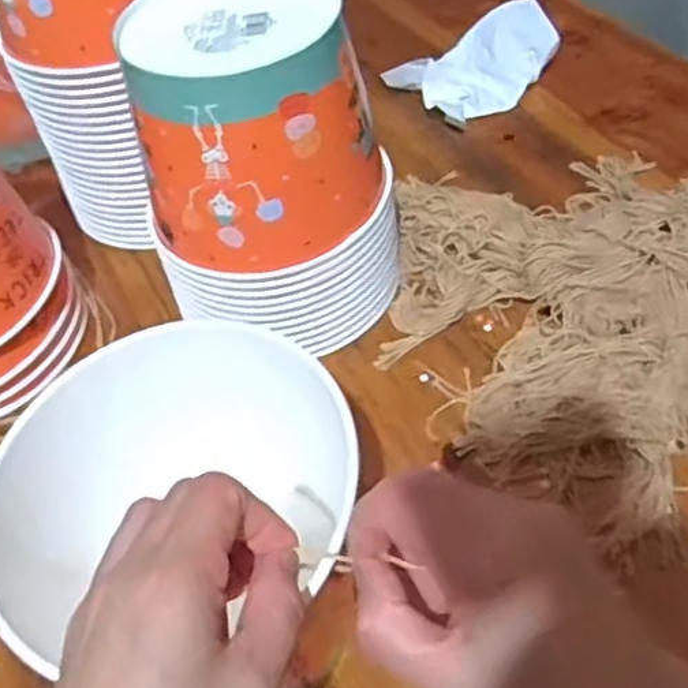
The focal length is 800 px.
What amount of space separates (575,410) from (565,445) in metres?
0.021

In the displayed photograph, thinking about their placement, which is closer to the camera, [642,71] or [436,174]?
[436,174]

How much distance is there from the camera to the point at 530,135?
67.2 cm

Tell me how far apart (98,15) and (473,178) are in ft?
1.052

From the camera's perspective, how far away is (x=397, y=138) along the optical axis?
689 mm

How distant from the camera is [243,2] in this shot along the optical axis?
0.452 meters

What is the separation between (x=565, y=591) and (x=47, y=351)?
39.7 cm

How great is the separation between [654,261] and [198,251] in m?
0.285

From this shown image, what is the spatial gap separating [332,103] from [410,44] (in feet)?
1.346

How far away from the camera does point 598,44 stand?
0.752 m

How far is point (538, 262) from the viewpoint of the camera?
0.534 m

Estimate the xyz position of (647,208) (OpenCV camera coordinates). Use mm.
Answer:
(216, -99, 556)

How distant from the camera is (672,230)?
0.532m

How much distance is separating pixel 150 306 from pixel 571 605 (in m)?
0.399

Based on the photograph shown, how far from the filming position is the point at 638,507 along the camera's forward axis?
0.465 m

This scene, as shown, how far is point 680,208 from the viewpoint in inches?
21.46

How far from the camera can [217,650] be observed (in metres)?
0.268

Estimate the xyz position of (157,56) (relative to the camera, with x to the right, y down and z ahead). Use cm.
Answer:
(-10.4, -16.2, 42.6)

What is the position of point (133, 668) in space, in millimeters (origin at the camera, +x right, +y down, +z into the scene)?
(-62, 93, 256)
